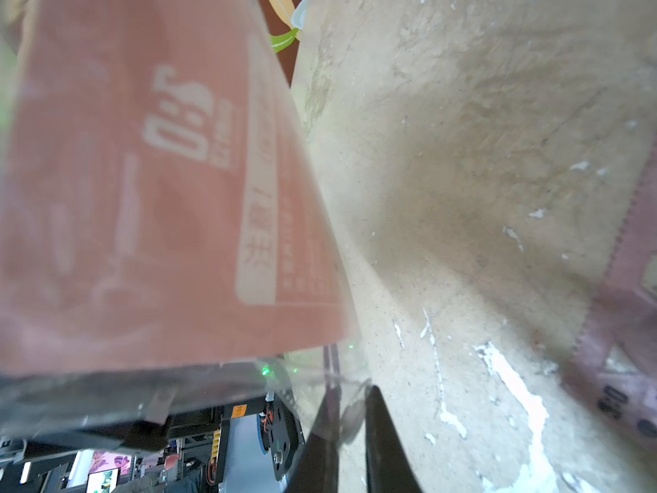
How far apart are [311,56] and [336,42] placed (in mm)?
86

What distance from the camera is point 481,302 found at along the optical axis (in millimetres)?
123

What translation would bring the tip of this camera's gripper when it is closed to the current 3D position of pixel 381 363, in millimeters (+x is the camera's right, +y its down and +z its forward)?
(29, 24, 92)

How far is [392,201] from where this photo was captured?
0.622 ft

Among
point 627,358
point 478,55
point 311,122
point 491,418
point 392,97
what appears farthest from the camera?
point 311,122

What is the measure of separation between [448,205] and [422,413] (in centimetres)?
10.8

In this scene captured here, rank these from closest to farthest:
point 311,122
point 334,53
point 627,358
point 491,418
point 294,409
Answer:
point 627,358
point 491,418
point 334,53
point 294,409
point 311,122

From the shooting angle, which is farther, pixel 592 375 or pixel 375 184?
pixel 375 184

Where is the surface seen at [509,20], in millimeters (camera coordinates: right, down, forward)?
(84, -98, 122)

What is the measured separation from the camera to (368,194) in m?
0.218

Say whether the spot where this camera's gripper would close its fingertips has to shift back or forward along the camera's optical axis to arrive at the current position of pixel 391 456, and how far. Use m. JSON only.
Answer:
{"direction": "back", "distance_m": 0.030}

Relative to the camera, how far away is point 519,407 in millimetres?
105

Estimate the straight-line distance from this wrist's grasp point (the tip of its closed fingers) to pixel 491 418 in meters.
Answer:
0.069

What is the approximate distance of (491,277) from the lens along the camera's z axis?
120 mm

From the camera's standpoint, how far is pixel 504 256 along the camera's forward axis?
4.53 inches

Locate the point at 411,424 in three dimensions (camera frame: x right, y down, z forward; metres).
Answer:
(0.048, 0.095, 0.157)

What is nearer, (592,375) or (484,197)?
(592,375)

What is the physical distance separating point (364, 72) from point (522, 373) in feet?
0.779

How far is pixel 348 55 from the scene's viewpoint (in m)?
0.274

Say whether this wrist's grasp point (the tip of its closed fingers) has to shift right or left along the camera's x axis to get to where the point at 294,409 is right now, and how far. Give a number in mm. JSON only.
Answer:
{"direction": "left", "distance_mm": 46}

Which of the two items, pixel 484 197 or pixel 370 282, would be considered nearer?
pixel 484 197

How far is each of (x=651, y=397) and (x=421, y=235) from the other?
0.353 ft

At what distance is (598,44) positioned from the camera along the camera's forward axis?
9.0cm

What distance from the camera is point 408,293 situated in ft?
0.552

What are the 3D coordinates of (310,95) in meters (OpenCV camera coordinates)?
(-0.022, -0.185, 0.367)

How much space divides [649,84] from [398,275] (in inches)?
5.15
